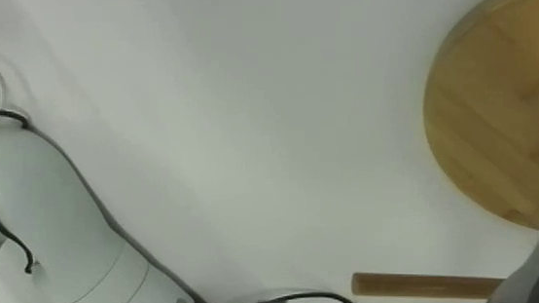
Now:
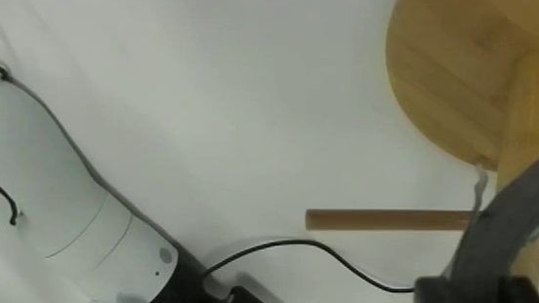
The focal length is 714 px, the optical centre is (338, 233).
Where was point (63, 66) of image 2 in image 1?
[85, 117]
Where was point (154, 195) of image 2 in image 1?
[172, 245]
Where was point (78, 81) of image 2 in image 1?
[99, 131]
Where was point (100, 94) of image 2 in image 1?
[121, 144]
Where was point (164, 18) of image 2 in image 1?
[190, 71]
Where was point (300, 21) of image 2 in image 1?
[327, 78]
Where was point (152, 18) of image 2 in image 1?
[177, 72]
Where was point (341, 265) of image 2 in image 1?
out of view
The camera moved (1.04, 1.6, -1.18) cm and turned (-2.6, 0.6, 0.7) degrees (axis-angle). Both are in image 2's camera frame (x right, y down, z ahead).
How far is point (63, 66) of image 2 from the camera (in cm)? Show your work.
In image 1: (85, 117)
Lens distortion: small
With the camera's turn undone = (85, 117) rotated by (2.6, -0.6, -0.7) degrees = (73, 86)
Disparity in y = 86 − 66 = 20 px
Pixels from centre = 86 − 233 = -147 px
Depth = (focal length × move down − pixels from centre × move ahead) ÷ disparity = (714 × 1.6 − (-147) × (-1.18)) ÷ 20 = (1142.4 − 173.46) ÷ 20 = 968.94 ÷ 20 = 48.4 cm
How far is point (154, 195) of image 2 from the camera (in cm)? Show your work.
In image 1: (172, 245)
Lens distortion: small
With the camera's turn undone = (172, 245) rotated by (2.6, -0.6, -0.7) degrees = (164, 215)
Disparity in y = 215 − 195 = 20 px
Pixels from centre = 215 − 233 = -18 px
Depth = (focal length × move down − pixels from centre × move ahead) ÷ disparity = (714 × 1.6 − (-18) × (-1.18)) ÷ 20 = (1142.4 − 21.24) ÷ 20 = 1121.16 ÷ 20 = 56.1 cm
